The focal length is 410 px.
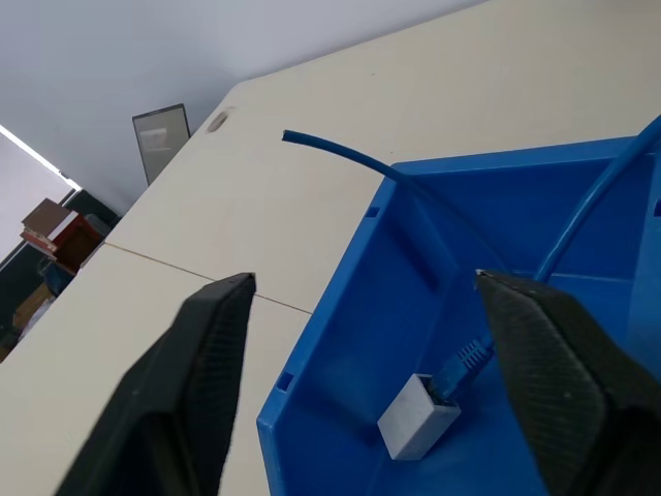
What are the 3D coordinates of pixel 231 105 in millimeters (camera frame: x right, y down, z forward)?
(-178, -266, 761)

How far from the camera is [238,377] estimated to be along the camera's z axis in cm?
8.3

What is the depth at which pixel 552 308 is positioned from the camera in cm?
7.2

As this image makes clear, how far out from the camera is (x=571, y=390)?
2.51 inches

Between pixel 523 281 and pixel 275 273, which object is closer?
pixel 523 281

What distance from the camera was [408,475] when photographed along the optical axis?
19.7 cm

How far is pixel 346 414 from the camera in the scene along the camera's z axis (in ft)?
0.628

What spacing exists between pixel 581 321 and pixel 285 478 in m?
0.141

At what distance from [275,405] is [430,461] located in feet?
0.280

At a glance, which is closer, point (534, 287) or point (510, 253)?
point (534, 287)

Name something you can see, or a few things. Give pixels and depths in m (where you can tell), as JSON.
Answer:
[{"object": "blue cable", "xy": [459, 364]}, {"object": "white coupler", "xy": [416, 419], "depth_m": 0.191}]

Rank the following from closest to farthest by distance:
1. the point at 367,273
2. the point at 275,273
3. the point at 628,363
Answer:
the point at 628,363
the point at 367,273
the point at 275,273

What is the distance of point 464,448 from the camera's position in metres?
0.191

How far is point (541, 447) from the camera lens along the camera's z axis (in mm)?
72

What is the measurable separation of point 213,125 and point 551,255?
71.0 cm

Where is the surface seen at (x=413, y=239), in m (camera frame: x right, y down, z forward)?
(0.046, -0.004, 0.213)

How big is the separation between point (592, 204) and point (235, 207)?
41.6 cm

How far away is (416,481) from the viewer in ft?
0.637
